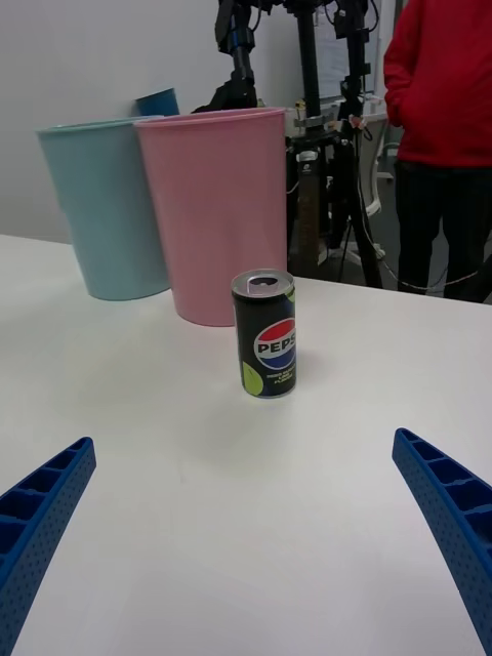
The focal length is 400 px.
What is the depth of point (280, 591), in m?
0.22
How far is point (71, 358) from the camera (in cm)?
44.7
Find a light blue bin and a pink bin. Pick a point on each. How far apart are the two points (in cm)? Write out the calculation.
Light blue bin: at (103, 204), depth ≈ 49.2 cm
Pink bin: at (217, 210), depth ≈ 40.5 cm
Offset across the image ≈ 15.0 cm
Depth offset = 49.2 - 40.5 = 8.7 cm
Straight-line distance = sqrt(offset across the image^2 + depth offset^2) = sqrt(15.0^2 + 8.7^2) = 17.3 cm
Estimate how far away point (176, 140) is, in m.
0.37
